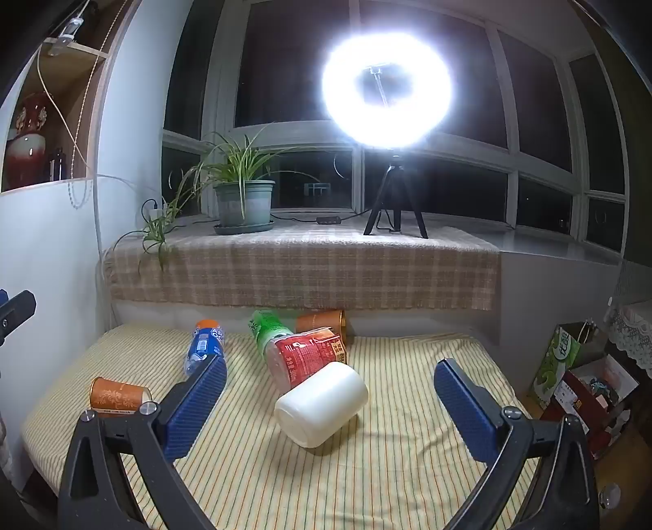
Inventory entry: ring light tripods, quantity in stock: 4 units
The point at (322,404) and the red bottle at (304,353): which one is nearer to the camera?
the point at (322,404)

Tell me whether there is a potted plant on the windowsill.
Yes, there is.

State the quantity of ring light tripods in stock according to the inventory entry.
4 units

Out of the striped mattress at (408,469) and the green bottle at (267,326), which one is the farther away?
the green bottle

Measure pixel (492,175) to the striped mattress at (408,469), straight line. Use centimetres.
146.4 cm

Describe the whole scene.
A striped, padded surface holds a white container, brown cups and a few colorful bottles or containers, with black and blue gripper jaws in the foreground. Behind it, a windowsill covered with a checked cloth holds a potted plant and a bright ring light on a tripod. The windows are dark, with shelves at the left and boxes at the lower right.

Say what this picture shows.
Two gripper arms with blue pads reach toward several containers lying on a striped cushioned surface below a windowsill with a plant and a lit ring light.

